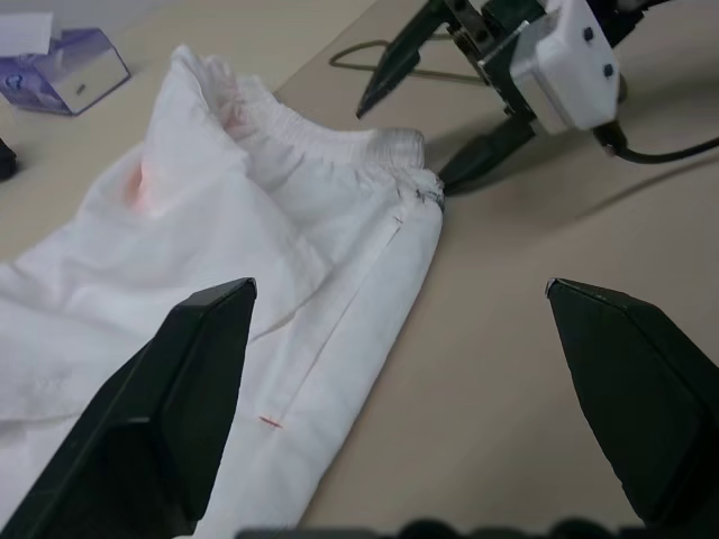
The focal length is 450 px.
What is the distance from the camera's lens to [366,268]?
9.67 inches

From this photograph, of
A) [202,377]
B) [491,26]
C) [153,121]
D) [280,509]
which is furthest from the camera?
[153,121]

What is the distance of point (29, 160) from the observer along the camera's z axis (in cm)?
42.8

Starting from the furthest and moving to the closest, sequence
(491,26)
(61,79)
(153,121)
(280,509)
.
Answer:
(61,79) > (153,121) > (491,26) > (280,509)

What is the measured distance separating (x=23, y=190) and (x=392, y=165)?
0.33 m

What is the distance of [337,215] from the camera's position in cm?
27.8

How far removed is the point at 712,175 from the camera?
0.788 feet

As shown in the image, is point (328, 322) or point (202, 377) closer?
point (202, 377)

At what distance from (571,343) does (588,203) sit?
0.18 m

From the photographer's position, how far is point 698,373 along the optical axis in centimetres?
6.3

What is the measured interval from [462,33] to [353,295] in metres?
0.15

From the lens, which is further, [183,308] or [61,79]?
[61,79]

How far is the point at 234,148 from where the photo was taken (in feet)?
0.86

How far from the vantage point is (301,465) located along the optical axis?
0.587ft

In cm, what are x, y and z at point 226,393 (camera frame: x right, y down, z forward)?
(-2.4, 2.3, 8.3)

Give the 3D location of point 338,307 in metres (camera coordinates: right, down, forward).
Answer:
(-0.010, 0.019, 0.231)

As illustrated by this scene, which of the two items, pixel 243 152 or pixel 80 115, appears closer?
pixel 243 152

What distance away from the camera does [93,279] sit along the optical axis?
0.900ft

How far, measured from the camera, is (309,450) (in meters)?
0.18

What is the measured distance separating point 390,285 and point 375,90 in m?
0.12

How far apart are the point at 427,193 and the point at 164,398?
23.4 cm

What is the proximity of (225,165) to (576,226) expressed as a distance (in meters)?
0.20

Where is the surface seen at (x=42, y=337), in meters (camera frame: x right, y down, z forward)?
(-0.176, 0.037, 0.246)
